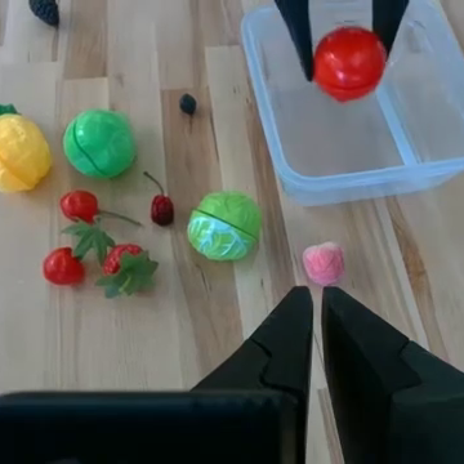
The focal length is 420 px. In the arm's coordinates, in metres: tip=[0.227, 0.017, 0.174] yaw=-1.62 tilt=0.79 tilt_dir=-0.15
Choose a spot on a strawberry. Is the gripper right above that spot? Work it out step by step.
Strawberry: at (129, 268)
Spot straight below the gripper: (275, 385)
Offset right in the image ≈ -0.102 m
Offset up in the image ≈ 0.072 m
Image right, in the arm's axes = (cos(yaw), sin(yaw)) = (cos(-1.62), sin(-1.62)) = (-0.049, -0.999)
Image up, in the arm's axes = (-sin(yaw), cos(yaw)) = (0.999, -0.049)
Move = offset right × image right + offset up × image up = -0.102 × (-0.049, -0.999) + 0.072 × (0.999, -0.049) = (0.077, 0.098) m
Goal = tip + move = (0.227, 0.017) + (0.077, 0.098) = (0.304, 0.115) m
Length of the move = √(0.077² + 0.098²) = 0.125 m
Lined up (within 0.02 m)? 0.125 ≥ 0.02, so no
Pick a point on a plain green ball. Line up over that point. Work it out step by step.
Plain green ball: at (99, 143)
Spot straight below the gripper: (275, 385)
Offset right in the image ≈ -0.131 m
Offset up in the image ≈ 0.160 m
Image right, in the arm's axes = (cos(yaw), sin(yaw)) = (cos(-1.62), sin(-1.62)) = (-0.049, -0.999)
Image up, in the arm's axes = (-sin(yaw), cos(yaw)) = (0.999, -0.049)
Move = offset right × image right + offset up × image up = -0.131 × (-0.049, -0.999) + 0.160 × (0.999, -0.049) = (0.166, 0.123) m
Goal = tip + move = (0.227, 0.017) + (0.166, 0.123) = (0.393, 0.140) m
Length of the move = √(0.166² + 0.123²) = 0.207 m
Lined up already (within 0.02 m)? 0.207 ≥ 0.02, so no
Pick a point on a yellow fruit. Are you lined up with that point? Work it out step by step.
Yellow fruit: at (12, 150)
Spot straight below the gripper: (275, 385)
Offset right in the image ≈ -0.188 m
Offset up in the image ≈ 0.149 m
Image right, in the arm's axes = (cos(yaw), sin(yaw)) = (cos(-1.62), sin(-1.62)) = (-0.049, -0.999)
Image up, in the arm's axes = (-sin(yaw), cos(yaw)) = (0.999, -0.049)
Move = offset right × image right + offset up × image up = -0.188 × (-0.049, -0.999) + 0.149 × (0.999, -0.049) = (0.158, 0.181) m
Goal = tip + move = (0.227, 0.017) + (0.158, 0.181) = (0.385, 0.198) m
Length of the move = √(0.158² + 0.181²) = 0.240 m
Lined up (within 0.02 m)? 0.240 ≥ 0.02, so no
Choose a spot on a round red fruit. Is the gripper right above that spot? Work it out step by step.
Round red fruit: at (63, 268)
Spot straight below the gripper: (275, 385)
Offset right in the image ≈ -0.147 m
Offset up in the image ≈ 0.072 m
Image right, in the arm's axes = (cos(yaw), sin(yaw)) = (cos(-1.62), sin(-1.62)) = (-0.049, -0.999)
Image up, in the arm's axes = (-sin(yaw), cos(yaw)) = (0.999, -0.049)
Move = offset right × image right + offset up × image up = -0.147 × (-0.049, -0.999) + 0.072 × (0.999, -0.049) = (0.079, 0.143) m
Goal = tip + move = (0.227, 0.017) + (0.079, 0.143) = (0.306, 0.160) m
Length of the move = √(0.079² + 0.143²) = 0.163 m
Lined up (within 0.02 m)? 0.163 ≥ 0.02, so no
